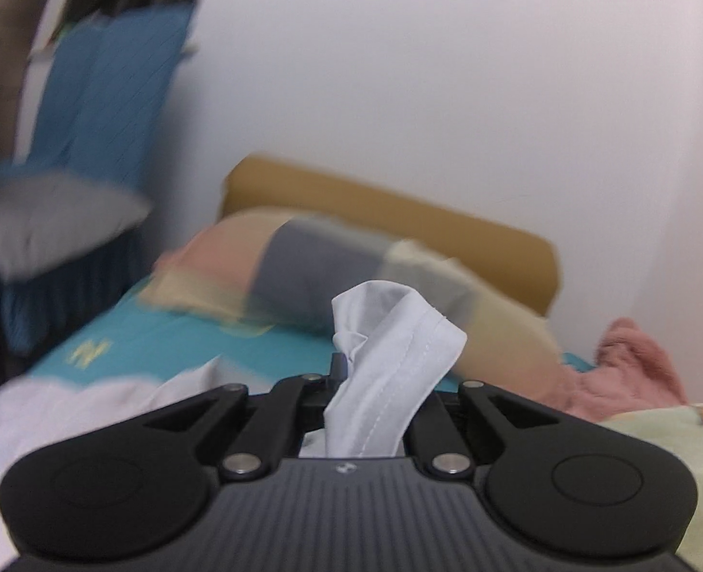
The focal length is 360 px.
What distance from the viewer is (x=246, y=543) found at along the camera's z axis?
39mm

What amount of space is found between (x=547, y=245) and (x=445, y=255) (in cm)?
29.9

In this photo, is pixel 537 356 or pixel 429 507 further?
pixel 537 356

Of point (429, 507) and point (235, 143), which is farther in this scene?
point (235, 143)

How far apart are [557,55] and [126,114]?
1101 mm

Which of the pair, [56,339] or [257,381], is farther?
[56,339]

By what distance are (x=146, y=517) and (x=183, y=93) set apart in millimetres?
1096

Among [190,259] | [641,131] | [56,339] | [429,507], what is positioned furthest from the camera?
[641,131]

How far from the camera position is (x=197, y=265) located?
45.5 cm

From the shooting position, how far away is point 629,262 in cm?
80.3

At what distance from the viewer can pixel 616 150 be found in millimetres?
718

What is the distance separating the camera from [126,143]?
684 mm

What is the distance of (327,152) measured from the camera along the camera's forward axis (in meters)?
0.84

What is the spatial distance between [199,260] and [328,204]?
34.9 centimetres

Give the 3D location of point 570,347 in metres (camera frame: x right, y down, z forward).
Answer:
(0.645, 0.186, 0.907)

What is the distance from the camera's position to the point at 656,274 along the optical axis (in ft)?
2.59

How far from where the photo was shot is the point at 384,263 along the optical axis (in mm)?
512

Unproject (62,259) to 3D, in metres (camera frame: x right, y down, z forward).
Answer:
(-0.524, -0.044, 0.493)

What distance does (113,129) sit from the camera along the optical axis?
27.06 inches

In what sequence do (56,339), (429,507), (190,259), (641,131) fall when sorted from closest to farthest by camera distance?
(429,507)
(190,259)
(56,339)
(641,131)

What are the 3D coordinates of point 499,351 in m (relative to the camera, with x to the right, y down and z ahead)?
(0.206, 0.092, 0.463)

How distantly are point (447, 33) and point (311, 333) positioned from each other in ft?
2.56

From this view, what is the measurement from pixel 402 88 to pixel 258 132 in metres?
0.39
